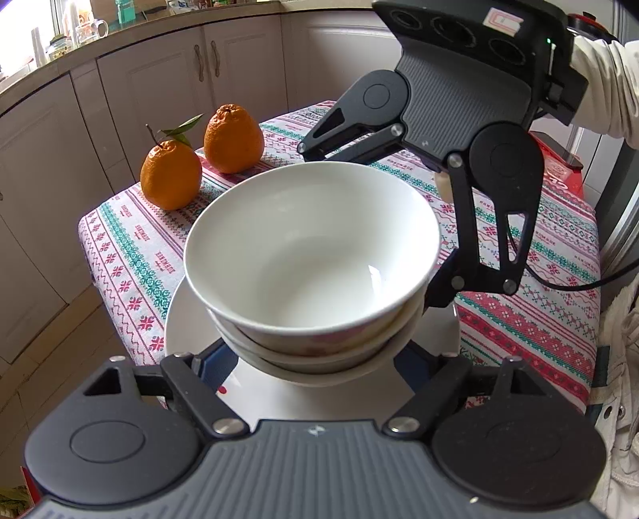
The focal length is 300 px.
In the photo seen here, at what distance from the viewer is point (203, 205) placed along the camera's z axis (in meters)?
0.332

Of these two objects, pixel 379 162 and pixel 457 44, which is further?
pixel 379 162

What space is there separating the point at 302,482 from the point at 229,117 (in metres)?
0.371

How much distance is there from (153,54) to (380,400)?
1.043 m

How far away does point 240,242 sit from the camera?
149 mm

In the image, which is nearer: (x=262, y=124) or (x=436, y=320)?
(x=436, y=320)

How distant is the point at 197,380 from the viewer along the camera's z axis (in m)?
0.080

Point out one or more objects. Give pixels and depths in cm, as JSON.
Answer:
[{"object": "white plate", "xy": [184, 319], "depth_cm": 18.0}]

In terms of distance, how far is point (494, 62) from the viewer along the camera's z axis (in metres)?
0.101

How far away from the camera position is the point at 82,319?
0.858m

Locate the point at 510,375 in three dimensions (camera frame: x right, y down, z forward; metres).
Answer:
(0.065, 0.036, 0.080)

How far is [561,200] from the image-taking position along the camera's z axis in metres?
0.338

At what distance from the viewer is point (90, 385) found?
0.217 feet

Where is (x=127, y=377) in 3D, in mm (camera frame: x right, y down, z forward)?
(-60, 35, 76)

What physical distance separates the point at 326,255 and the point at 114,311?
0.214 m

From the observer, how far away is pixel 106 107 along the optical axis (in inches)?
24.66

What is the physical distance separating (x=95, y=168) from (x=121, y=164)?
0.096m

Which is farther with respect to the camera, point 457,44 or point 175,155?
point 175,155
